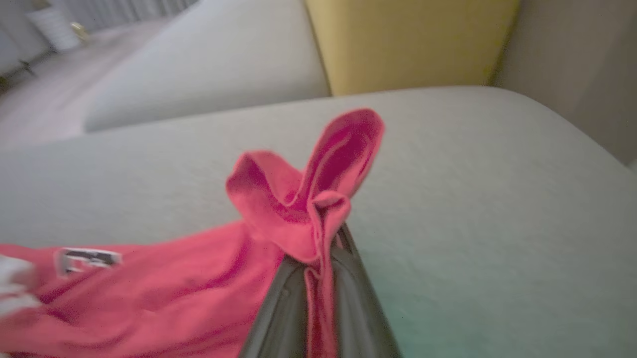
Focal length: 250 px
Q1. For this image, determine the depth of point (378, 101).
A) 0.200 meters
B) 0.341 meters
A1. B) 0.341 meters

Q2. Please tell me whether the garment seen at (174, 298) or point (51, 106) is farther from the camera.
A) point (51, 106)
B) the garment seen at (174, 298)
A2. A) point (51, 106)

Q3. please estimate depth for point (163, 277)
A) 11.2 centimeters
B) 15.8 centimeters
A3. B) 15.8 centimeters

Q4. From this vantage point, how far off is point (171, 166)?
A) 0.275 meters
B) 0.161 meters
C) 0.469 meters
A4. A) 0.275 meters

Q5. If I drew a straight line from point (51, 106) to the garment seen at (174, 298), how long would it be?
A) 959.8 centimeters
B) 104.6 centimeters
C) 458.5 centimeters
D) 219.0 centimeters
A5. D) 219.0 centimeters

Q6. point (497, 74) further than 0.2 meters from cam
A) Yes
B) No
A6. A) Yes

